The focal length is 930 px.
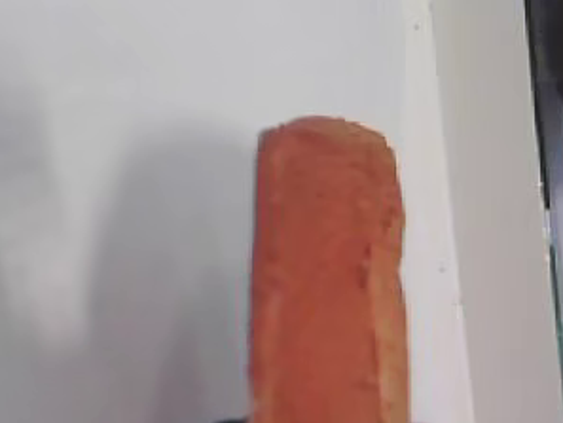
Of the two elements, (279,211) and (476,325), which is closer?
(279,211)

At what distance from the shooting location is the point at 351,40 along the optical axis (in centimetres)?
21.8

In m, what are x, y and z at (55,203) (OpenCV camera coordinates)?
(-0.043, -0.001, 0.182)

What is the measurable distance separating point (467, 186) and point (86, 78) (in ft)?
0.325

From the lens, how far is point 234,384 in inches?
7.88

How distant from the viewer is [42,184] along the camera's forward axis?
18.0 centimetres

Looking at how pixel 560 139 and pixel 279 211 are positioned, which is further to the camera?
pixel 560 139

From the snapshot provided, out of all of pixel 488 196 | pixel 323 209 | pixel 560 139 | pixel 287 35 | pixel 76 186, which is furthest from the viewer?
pixel 560 139

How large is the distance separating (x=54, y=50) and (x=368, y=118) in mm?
75

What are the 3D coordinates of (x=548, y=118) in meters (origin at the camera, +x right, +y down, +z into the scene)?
(0.072, -0.025, 0.249)

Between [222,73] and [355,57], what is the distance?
0.035 metres

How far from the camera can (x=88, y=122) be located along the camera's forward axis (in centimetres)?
18.5

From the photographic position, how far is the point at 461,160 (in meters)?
0.232

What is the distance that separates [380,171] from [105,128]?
0.094 meters

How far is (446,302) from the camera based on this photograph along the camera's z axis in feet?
0.757

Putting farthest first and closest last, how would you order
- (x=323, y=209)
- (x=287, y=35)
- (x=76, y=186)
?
(x=287, y=35)
(x=76, y=186)
(x=323, y=209)

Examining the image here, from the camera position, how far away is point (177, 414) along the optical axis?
194 mm

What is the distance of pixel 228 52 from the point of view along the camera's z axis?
20.1cm

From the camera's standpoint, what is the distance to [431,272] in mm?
229

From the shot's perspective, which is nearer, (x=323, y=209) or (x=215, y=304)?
(x=323, y=209)

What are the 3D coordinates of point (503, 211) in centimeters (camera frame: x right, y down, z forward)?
(5.5, 0.0, 22.9)
